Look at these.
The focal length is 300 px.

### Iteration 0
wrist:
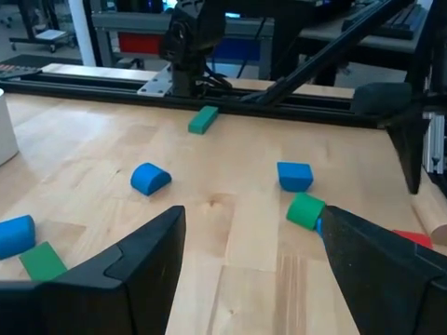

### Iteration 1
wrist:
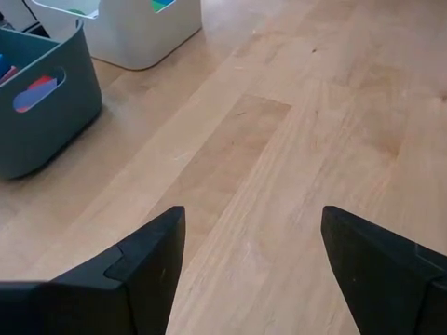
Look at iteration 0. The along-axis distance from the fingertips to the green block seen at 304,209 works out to 175 millimetres.
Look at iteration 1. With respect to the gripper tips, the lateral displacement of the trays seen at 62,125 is 146 millimetres left.
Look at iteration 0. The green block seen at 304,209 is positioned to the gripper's right.
